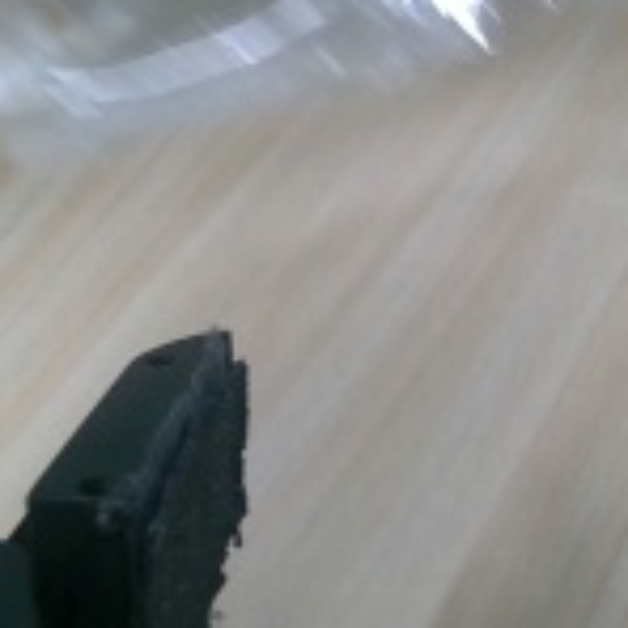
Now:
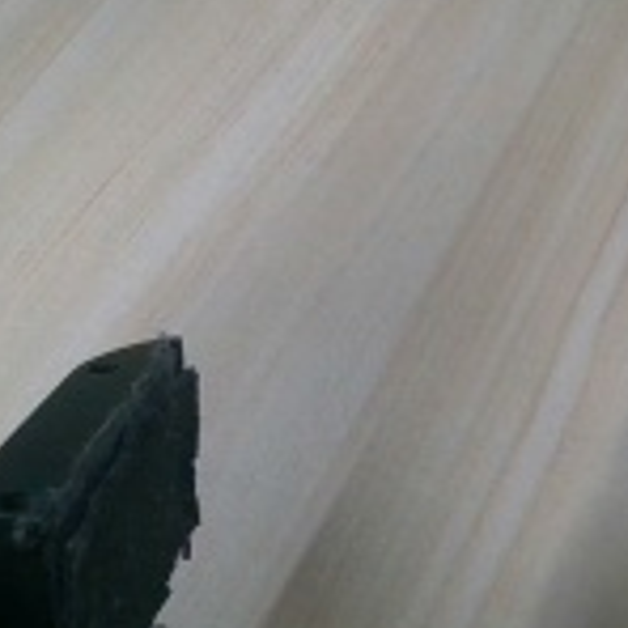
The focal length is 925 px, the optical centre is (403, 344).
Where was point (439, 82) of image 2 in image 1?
[427, 436]
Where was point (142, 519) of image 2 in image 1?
on the gripper
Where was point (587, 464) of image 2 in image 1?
out of view
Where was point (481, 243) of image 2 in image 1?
[457, 625]
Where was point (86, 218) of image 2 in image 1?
hidden
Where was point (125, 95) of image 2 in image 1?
hidden
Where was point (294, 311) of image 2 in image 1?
out of view
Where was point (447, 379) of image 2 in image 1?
out of view
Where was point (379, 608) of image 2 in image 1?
out of view
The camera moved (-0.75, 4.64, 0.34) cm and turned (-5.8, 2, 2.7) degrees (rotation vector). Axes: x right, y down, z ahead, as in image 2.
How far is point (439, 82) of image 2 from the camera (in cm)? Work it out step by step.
In image 1: (427, 436)
Lens distortion: small
With the camera's turn undone = (427, 436) rotated by (5.8, -2, -2.7) degrees = (397, 342)
Disparity in y = 342 - 82 = 260 px
Pixels from centre = 342 - 344 = -2 px
Depth = (focal length * move down - pixels from centre * move ahead) / disparity = (925 * 4.64 - (-2) * 0.34) / 260 = (4292 - (-0.68)) / 260 = 4292.68 / 260 = 16.5 cm
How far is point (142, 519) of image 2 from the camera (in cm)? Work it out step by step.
In image 1: it moves with the camera, so can't triangulate
Depth by eye ~ 8.3 cm
